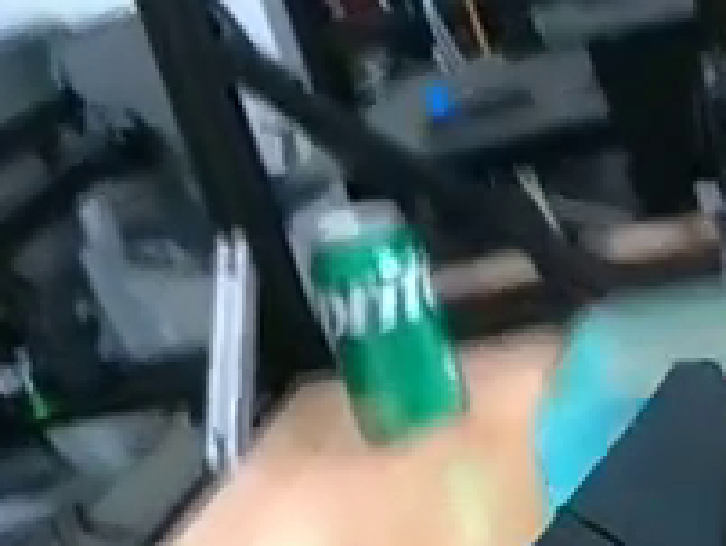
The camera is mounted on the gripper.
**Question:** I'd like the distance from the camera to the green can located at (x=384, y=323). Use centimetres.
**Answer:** 64.9cm

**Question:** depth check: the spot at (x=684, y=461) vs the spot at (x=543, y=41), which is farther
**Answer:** the spot at (x=543, y=41)

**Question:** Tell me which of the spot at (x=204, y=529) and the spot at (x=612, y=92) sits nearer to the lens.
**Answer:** the spot at (x=204, y=529)

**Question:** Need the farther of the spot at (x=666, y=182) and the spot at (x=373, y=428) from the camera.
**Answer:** the spot at (x=666, y=182)

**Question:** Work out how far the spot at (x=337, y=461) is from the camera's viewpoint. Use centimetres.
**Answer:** 68.2cm

